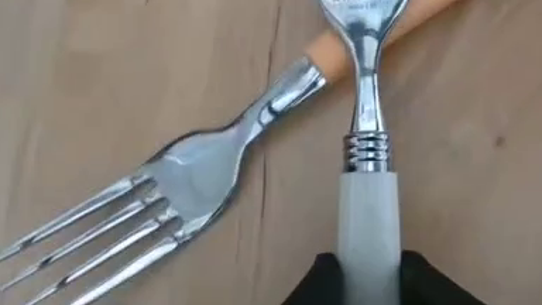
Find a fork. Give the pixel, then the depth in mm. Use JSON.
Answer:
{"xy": [369, 220], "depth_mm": 94}

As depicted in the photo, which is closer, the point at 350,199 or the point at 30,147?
the point at 350,199

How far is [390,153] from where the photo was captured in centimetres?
9.8

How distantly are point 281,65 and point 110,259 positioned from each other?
0.202ft

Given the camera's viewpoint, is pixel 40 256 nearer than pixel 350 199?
No

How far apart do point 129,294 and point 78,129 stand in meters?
0.043

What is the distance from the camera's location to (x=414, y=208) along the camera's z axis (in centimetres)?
9.9

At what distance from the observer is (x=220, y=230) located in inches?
4.30

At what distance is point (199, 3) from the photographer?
0.392 feet

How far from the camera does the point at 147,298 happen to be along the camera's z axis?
4.37 inches

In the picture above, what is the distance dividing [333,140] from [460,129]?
0.029 m

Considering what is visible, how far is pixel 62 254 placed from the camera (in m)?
0.117

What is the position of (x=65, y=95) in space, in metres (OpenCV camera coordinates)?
(-0.051, -0.014, 0.125)

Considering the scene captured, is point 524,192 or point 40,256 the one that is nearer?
point 524,192

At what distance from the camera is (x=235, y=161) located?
10.8cm

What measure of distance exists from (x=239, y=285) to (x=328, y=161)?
0.035 meters

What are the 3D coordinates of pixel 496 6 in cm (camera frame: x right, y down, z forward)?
(5.2, -3.4, 10.2)

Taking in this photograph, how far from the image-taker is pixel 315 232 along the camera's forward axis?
104mm
